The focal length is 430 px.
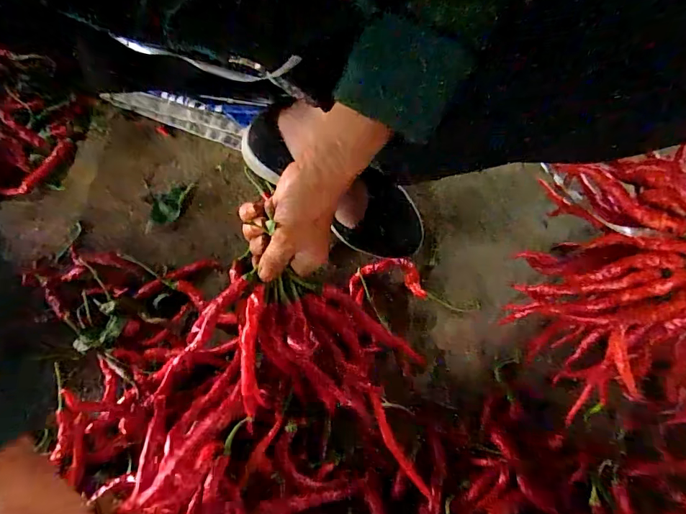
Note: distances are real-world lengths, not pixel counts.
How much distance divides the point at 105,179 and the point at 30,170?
0.077 meters

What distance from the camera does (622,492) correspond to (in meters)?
0.401

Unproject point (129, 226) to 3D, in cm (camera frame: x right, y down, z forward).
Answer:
(-24.9, -3.4, 49.6)

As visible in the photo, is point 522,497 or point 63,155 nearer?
point 522,497

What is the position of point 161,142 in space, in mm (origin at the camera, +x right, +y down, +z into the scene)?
(-221, -138, 523)

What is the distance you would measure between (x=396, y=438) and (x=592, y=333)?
217 millimetres

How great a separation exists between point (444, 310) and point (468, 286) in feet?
0.136

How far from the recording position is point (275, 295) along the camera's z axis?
39.0cm

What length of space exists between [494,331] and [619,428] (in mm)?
164

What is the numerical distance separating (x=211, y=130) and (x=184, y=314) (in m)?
0.224

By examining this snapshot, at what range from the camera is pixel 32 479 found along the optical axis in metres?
0.251

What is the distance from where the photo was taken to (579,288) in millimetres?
398

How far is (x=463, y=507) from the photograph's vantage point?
39.1cm

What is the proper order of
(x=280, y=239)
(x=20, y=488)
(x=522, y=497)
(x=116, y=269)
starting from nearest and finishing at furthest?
(x=20, y=488) → (x=280, y=239) → (x=522, y=497) → (x=116, y=269)

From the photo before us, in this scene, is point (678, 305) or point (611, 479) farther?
point (611, 479)

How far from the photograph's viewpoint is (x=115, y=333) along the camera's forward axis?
0.427 m

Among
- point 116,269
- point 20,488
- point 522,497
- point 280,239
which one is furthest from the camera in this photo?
point 116,269

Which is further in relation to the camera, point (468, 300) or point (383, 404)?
point (468, 300)

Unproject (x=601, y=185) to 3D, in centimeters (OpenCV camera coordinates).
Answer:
(24.1, -6.6, 40.4)

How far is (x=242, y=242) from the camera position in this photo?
503 mm

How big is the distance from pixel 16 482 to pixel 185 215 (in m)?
0.316

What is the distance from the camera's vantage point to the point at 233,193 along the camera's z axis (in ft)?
1.687

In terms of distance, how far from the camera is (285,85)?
344 mm
